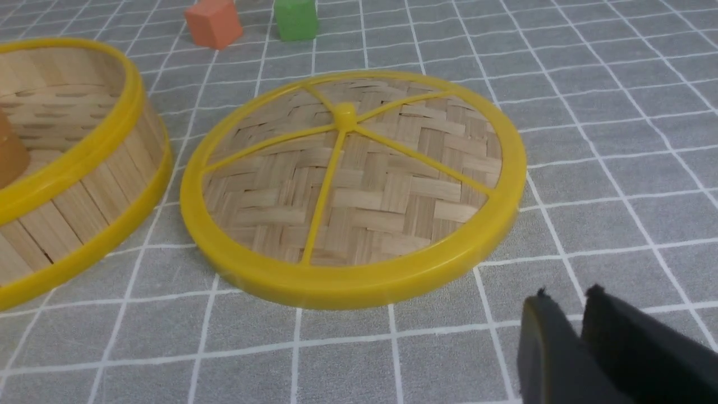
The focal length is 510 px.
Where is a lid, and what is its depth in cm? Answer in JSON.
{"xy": [348, 186], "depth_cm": 29.7}
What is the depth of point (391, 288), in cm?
26.0
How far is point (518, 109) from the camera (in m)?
0.389
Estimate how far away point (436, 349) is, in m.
0.247
